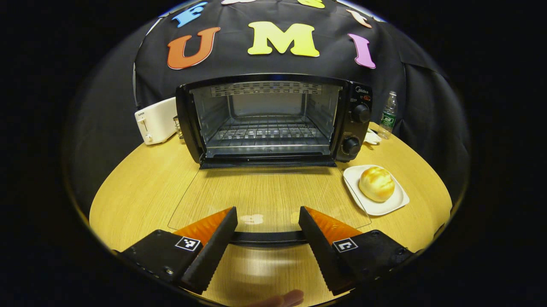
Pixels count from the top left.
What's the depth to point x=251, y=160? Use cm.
25
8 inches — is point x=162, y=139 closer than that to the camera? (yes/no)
No
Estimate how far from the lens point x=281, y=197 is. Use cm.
20
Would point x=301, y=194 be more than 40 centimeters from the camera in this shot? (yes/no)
No
